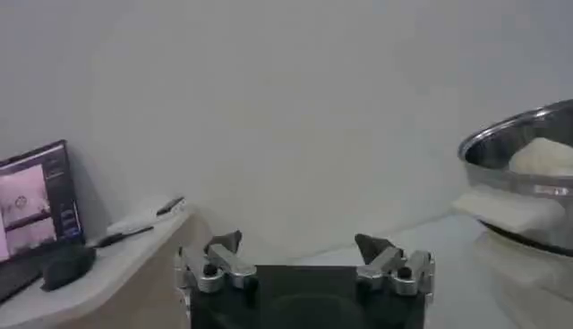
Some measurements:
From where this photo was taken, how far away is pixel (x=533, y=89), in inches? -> About 22.8 inches from the camera.
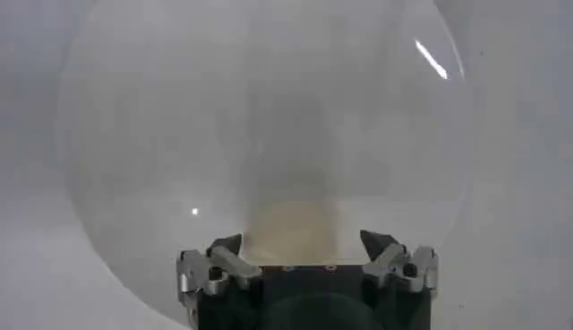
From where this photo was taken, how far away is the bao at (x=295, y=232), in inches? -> About 9.7 inches from the camera.
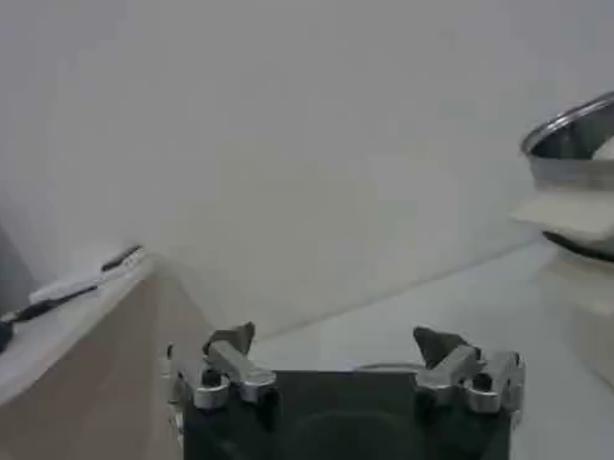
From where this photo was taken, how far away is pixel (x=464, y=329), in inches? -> About 20.5 inches from the camera.
